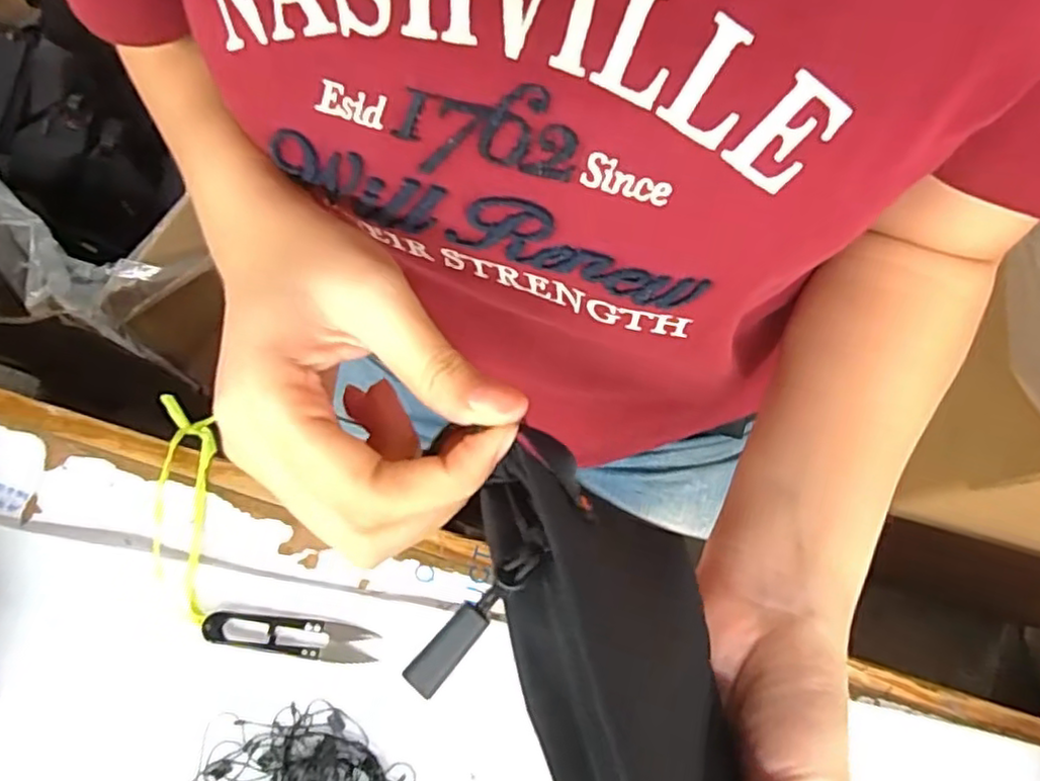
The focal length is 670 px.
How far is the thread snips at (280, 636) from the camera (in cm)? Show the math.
Endpoints: (200, 630), (374, 656)
Real span ≈ 10.5 cm
Span in the image = √((374 - 200)² + (656 - 630)²) = 176 px
Distance from the camera = focal length · real span / span in the image = 670 · 10.5 / 176 = 40.0 cm
